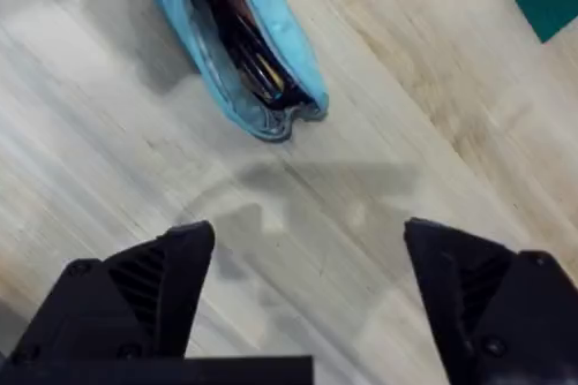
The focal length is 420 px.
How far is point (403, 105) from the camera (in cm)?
40.9
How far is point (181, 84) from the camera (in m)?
0.38
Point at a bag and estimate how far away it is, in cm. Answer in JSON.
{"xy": [244, 38], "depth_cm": 34.2}
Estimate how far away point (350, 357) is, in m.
0.44
